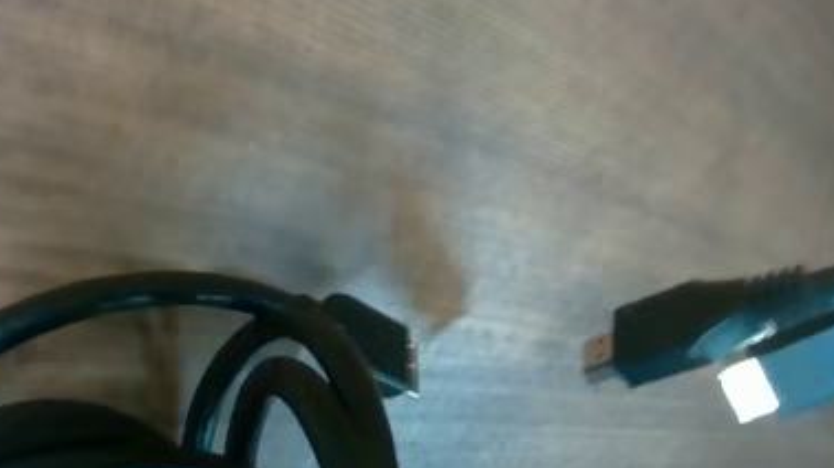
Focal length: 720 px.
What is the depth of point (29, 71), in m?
0.112
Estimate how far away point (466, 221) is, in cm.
18.1
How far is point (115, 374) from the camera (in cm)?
12.9
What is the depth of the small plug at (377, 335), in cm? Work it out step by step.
True size ~ 2.4 cm
Opposite edges: (350, 296), (416, 393)
Size in the image = sqrt((416 - 350)**2 + (393 - 296)**2) = 117 px
Depth = focal length * true size / size in the image = 720 * 2.4 / 117 = 14.8 cm
